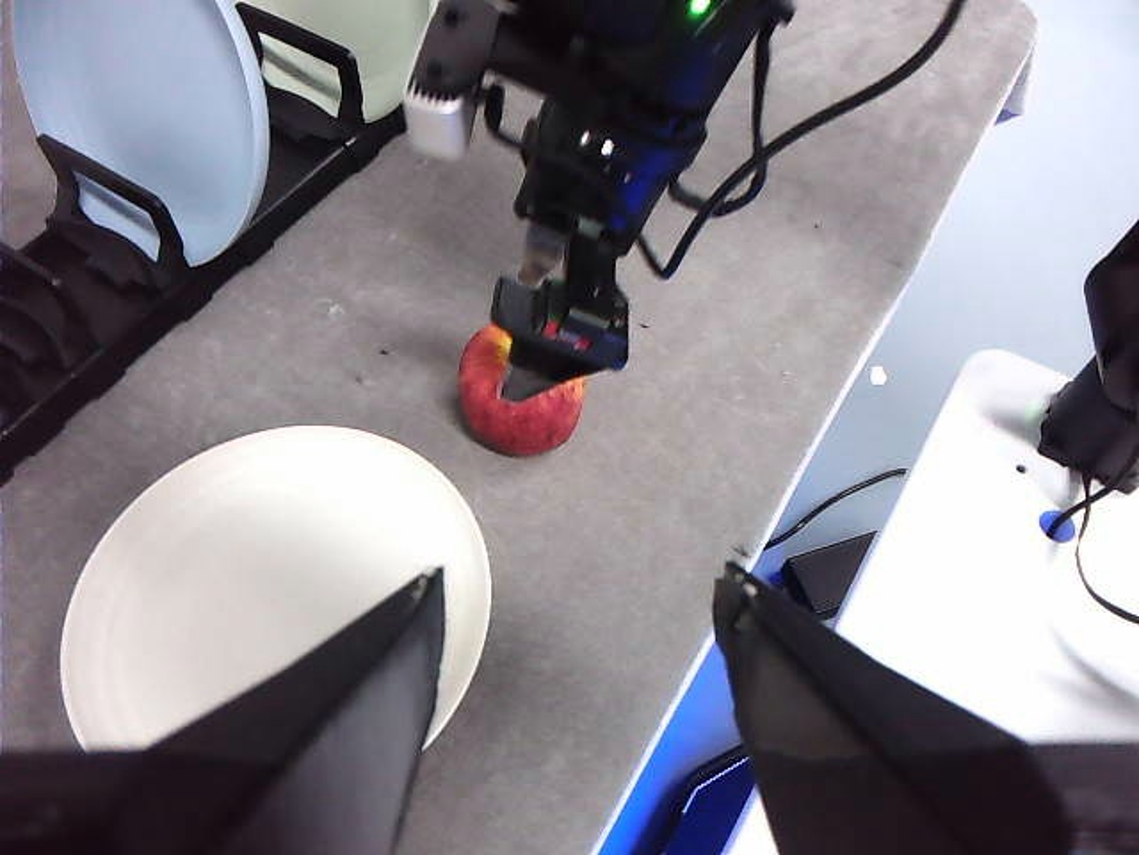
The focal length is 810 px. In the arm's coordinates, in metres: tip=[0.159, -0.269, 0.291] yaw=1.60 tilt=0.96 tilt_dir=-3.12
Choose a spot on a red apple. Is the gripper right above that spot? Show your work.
Red apple: pixel (531, 426)
Where the gripper would land: (573, 843)
Offset right in the picture ~ -0.024 m
Offset up in the picture ~ 0.195 m
Picture right, in the arm's axes = (cos(yaw), sin(yaw)) = (cos(1.60), sin(1.60)) = (-0.029, 1.000)
Picture up, in the arm's axes = (-sin(yaw), cos(yaw)) = (-1.000, -0.029)
Move = offset right * picture right + offset up * picture up = -0.024 * (-0.029, 1.000) + 0.195 * (-1.000, -0.029) = (-0.194, -0.030) m
Goal = tip + move = (0.159, -0.269) + (-0.194, -0.030) = (-0.035, -0.299) m
Length of the move = sqrt((-0.194)**2 + (-0.030)**2) = 0.196 m
Lined up (within 0.02 m)? 0.196 >= 0.02, so no
